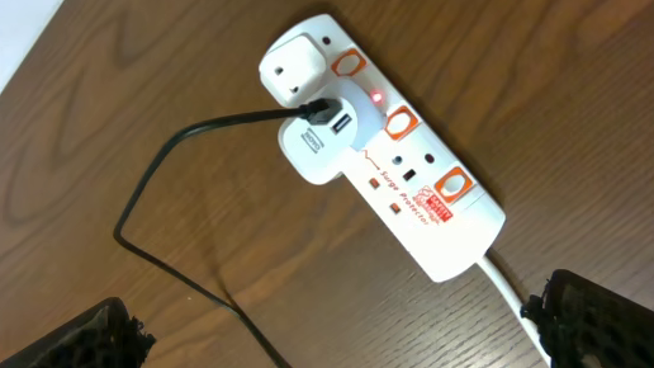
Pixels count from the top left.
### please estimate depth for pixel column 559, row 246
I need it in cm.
Roughly 27.5 cm.

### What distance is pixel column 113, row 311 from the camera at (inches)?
I'd estimate 3.5 in.

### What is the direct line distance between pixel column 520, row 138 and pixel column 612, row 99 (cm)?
Roughly 5.7 cm in a straight line.

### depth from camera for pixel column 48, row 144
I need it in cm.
Close to 42.3 cm.

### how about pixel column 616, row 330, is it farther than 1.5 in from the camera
yes

